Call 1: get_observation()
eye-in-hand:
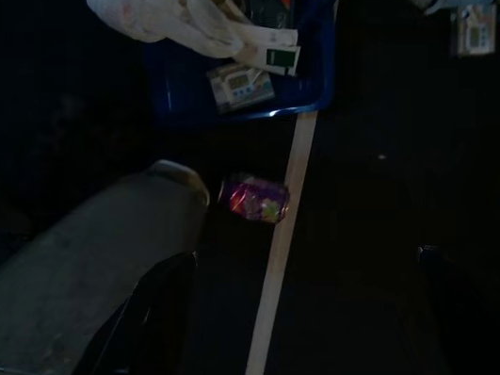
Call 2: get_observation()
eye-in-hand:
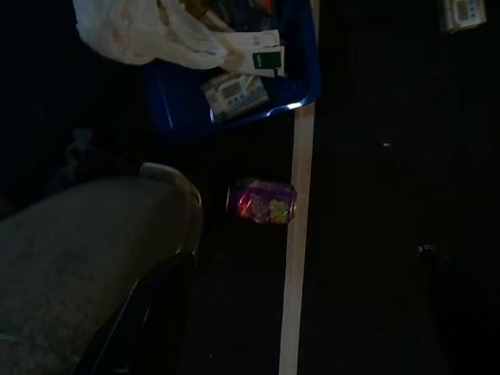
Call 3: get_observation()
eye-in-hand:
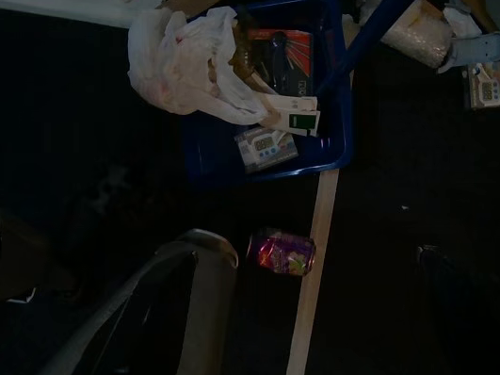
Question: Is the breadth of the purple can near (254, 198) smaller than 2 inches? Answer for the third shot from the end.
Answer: Nope

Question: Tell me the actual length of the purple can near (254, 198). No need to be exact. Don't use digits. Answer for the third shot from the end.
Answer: Four inches

